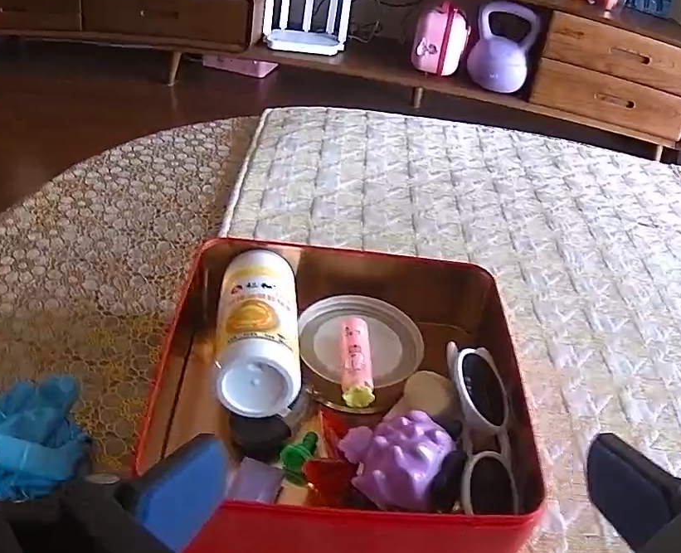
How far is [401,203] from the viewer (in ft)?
1.796

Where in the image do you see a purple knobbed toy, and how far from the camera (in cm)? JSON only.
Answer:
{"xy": [411, 458], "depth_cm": 27.3}

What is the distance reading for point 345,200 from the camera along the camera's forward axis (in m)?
0.539

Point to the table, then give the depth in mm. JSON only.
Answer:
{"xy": [620, 272], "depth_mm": 505}

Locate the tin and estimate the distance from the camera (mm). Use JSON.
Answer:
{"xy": [347, 540], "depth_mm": 245}

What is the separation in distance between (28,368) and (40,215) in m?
0.176

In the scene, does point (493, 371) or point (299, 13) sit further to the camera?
point (299, 13)

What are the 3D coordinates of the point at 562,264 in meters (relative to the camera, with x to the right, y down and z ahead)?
(0.187, -0.010, 0.504)

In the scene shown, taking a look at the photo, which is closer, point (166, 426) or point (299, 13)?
point (166, 426)

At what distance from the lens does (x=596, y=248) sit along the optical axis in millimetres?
530

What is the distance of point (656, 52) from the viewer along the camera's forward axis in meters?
1.516

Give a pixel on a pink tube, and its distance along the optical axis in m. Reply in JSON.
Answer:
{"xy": [356, 356], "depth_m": 0.334}

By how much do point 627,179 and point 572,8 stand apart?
112.8cm

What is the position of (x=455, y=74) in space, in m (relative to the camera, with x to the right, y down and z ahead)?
(0.330, -0.598, 1.744)

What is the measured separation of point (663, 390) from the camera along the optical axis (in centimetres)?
39.4

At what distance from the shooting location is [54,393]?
302 millimetres

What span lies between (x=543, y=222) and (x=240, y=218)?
273 mm

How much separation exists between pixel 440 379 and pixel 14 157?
152.9cm

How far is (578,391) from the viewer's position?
0.387 metres

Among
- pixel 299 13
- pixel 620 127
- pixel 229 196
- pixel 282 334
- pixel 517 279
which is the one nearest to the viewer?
pixel 282 334

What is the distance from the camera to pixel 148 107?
5.727ft
